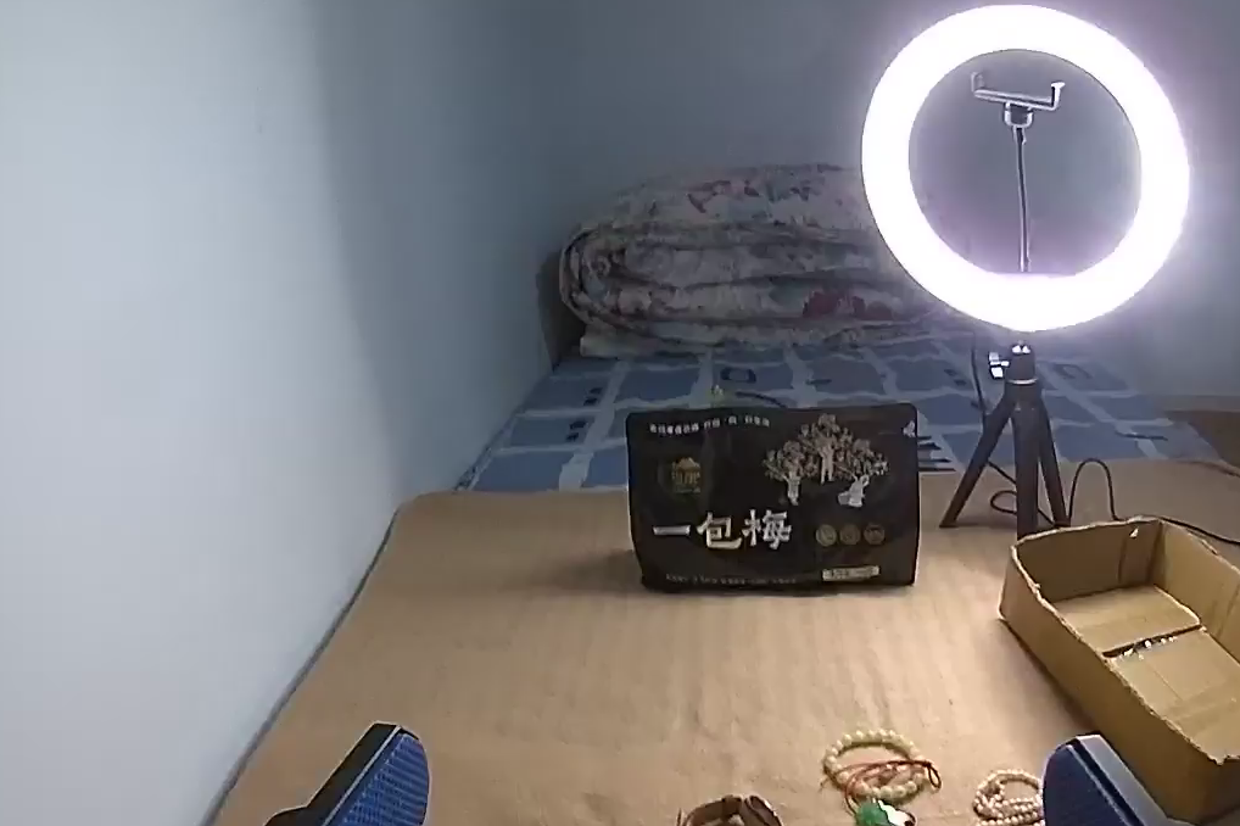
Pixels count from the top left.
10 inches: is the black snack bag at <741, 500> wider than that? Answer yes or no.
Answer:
no
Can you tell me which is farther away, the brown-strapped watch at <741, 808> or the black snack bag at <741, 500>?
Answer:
the black snack bag
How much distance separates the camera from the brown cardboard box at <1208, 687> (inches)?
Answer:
around 18.1 inches
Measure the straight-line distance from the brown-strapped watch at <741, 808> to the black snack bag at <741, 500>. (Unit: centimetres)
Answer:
around 27.7 centimetres
